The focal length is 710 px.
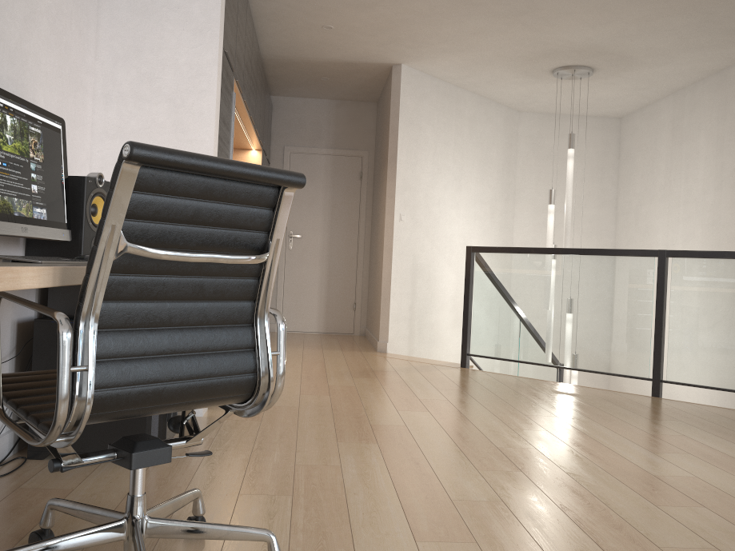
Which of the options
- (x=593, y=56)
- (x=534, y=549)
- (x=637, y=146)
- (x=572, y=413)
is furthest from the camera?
(x=637, y=146)

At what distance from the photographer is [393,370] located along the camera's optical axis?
5.48m

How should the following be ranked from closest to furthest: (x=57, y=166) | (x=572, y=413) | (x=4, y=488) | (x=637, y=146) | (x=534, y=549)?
(x=534, y=549), (x=4, y=488), (x=57, y=166), (x=572, y=413), (x=637, y=146)

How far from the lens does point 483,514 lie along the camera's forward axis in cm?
231

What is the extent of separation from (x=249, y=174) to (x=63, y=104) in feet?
6.44

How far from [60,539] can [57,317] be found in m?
0.54

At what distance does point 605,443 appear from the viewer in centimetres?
341

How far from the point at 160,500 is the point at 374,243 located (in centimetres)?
551

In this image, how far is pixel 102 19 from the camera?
347 cm

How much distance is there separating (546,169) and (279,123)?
3.16m

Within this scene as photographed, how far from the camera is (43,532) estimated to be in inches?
72.0

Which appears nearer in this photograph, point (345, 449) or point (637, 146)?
point (345, 449)

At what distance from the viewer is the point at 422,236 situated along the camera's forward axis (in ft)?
22.8

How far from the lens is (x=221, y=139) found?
12.6 ft

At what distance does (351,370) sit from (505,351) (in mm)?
1246

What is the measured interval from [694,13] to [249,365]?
15.5 ft

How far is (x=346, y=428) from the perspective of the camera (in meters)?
3.44

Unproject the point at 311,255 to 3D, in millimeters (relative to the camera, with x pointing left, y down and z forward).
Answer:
(644, -230, 8135)

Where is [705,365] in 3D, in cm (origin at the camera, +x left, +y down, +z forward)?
(-220, 58, 469)

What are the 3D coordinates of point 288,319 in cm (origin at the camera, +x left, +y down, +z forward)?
(91, 50, 812)

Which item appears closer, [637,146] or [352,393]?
[352,393]

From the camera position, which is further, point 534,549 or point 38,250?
point 38,250

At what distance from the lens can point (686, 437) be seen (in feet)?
12.0
